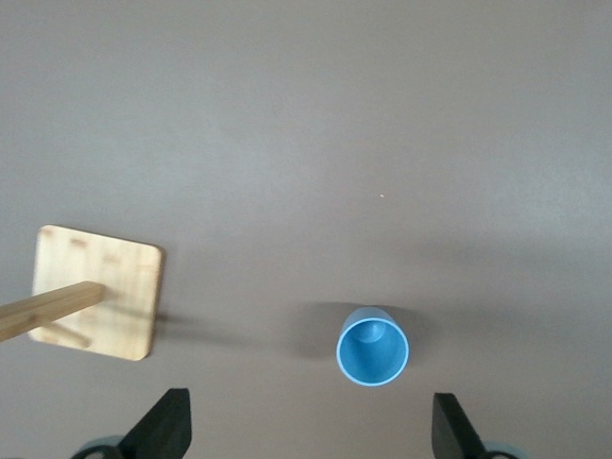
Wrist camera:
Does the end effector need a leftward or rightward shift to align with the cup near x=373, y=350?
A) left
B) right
B
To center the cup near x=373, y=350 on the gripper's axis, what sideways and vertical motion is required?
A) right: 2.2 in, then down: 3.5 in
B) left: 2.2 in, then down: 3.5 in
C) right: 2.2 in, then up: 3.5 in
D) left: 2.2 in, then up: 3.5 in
A
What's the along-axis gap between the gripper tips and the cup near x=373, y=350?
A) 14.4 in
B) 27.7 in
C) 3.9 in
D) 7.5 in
A
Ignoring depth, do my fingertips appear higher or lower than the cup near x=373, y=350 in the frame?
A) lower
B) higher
A
